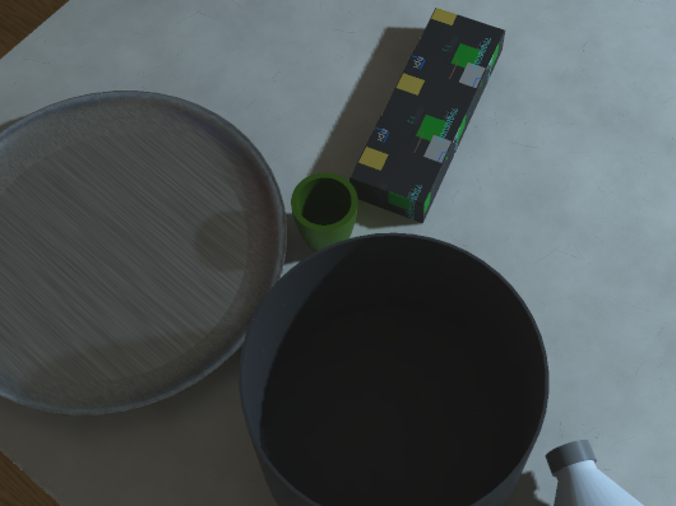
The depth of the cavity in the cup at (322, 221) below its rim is 4.7 cm.
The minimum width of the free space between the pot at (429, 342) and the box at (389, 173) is 7.0 cm.
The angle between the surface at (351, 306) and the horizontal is 89 deg.
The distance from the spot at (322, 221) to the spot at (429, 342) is 12.4 cm.
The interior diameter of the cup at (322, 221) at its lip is 3.9 cm.
